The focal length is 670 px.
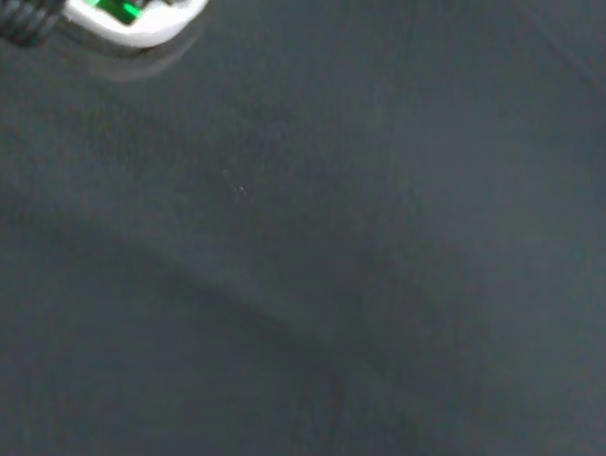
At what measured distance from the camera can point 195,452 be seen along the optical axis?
1.025 feet

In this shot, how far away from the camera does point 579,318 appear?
1.827 ft

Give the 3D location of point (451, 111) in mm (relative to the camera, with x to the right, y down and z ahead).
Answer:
(116, -91, 530)

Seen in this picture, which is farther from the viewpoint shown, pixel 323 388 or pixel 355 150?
pixel 355 150

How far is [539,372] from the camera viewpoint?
501 millimetres

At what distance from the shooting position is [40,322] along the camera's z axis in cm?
28.6

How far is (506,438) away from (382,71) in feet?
0.881

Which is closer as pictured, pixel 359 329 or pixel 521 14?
pixel 359 329

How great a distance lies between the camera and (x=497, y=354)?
0.477 m

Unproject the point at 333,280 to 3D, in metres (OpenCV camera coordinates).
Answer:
(0.018, 0.031, 0.399)

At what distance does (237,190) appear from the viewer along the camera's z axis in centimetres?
37.3

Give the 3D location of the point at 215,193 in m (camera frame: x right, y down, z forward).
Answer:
(-0.048, -0.019, 0.363)

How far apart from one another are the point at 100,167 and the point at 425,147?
256 millimetres

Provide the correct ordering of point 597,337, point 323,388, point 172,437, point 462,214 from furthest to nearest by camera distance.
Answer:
point 597,337 > point 462,214 > point 323,388 > point 172,437

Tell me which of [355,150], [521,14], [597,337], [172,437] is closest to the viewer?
[172,437]

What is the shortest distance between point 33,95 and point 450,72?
0.343 m

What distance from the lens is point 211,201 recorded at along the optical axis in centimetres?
36.1

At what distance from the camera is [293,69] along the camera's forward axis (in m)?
0.431

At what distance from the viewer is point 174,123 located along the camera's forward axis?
1.181ft

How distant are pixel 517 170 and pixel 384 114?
0.504 ft

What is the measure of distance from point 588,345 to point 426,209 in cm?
19.8

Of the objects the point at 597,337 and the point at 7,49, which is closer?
the point at 7,49

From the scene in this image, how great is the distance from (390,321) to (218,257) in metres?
0.127
